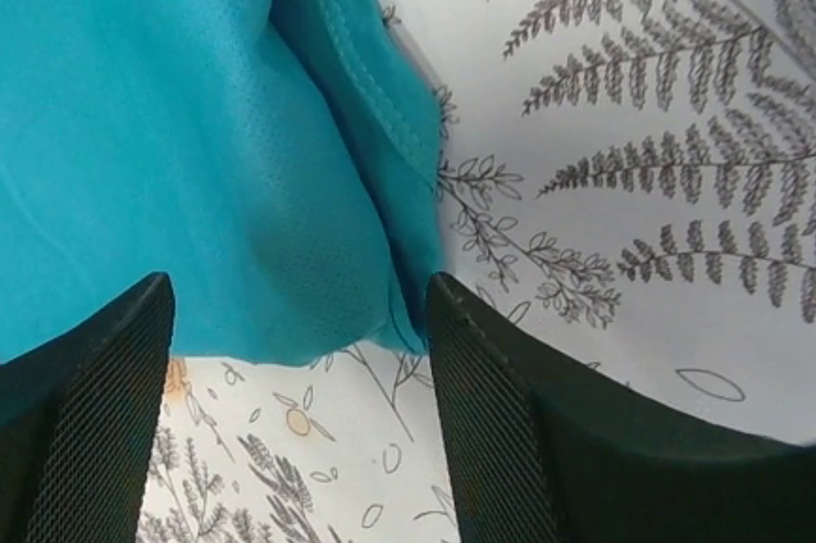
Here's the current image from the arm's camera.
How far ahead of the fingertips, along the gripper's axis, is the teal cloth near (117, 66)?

6.8 centimetres

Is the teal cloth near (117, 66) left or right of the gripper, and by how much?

left: 4.8 centimetres

